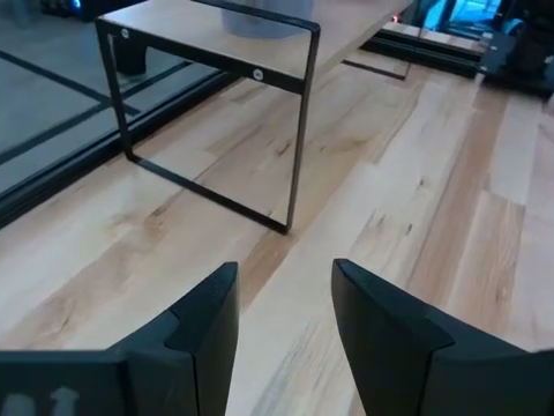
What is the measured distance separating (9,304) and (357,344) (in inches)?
11.33

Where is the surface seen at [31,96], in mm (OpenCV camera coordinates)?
(-1436, -653, 2075)

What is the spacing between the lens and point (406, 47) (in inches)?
26.39

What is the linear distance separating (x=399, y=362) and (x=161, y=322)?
44mm

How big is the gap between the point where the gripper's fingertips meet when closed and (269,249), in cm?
22.4

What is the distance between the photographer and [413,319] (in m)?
0.07

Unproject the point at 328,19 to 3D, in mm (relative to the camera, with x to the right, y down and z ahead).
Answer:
(46, -170, 342)

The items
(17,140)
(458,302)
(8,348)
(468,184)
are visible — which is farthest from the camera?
(17,140)

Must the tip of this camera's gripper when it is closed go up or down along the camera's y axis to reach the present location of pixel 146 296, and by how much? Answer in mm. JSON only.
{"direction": "down", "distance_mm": 49}

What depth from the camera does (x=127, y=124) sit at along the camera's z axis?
1.377ft

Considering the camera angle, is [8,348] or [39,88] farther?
[39,88]

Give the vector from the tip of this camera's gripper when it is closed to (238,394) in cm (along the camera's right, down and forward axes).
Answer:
(-2.7, 10.2, 13.2)

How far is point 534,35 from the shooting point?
56.9cm

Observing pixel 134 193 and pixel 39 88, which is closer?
pixel 134 193

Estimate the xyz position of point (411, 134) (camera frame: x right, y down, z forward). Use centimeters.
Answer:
(17.1, -9.4, 49.3)

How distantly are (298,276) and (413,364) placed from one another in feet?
0.83

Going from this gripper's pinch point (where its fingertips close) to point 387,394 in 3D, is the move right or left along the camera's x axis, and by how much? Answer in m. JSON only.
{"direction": "right", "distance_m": 0.020}

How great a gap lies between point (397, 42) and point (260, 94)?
31.1cm

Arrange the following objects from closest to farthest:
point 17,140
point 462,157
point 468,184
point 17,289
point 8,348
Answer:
1. point 8,348
2. point 17,289
3. point 468,184
4. point 462,157
5. point 17,140

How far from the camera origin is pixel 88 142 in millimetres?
391

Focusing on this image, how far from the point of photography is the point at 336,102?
0.54 m

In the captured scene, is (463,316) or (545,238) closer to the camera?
(463,316)

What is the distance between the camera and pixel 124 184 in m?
0.38

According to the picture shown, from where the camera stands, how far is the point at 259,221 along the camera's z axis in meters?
0.36

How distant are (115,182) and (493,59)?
2.017 feet

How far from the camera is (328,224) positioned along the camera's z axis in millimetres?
362

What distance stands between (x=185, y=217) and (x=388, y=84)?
41.0cm
